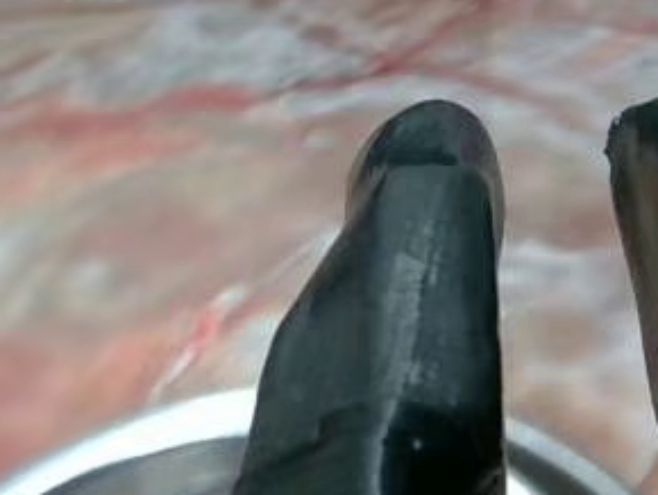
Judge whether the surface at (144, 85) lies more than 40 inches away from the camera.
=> no
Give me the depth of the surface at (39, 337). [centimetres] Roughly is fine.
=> 34 centimetres
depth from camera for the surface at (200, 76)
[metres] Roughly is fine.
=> 0.56 metres
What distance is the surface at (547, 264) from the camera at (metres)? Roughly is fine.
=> 0.36 metres
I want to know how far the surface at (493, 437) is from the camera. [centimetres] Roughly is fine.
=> 6 centimetres
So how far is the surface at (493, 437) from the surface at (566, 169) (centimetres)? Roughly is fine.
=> 38 centimetres
